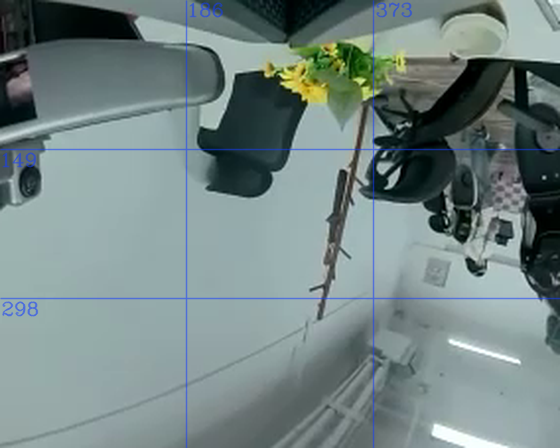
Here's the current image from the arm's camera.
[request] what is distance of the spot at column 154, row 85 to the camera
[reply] I'd estimate 0.09 metres.
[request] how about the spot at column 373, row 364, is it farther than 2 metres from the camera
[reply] yes
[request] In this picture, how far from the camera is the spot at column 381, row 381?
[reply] About 3.25 metres from the camera.
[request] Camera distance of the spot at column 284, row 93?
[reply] The camera is 1.21 metres from the spot at column 284, row 93.
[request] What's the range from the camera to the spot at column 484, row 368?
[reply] The spot at column 484, row 368 sits about 4.60 metres away.
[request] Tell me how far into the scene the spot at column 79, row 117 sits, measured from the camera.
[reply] It's roughly 0.08 metres from the lens.
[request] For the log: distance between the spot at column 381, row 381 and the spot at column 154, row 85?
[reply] roughly 3.91 metres
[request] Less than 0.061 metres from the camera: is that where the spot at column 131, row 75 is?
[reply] no
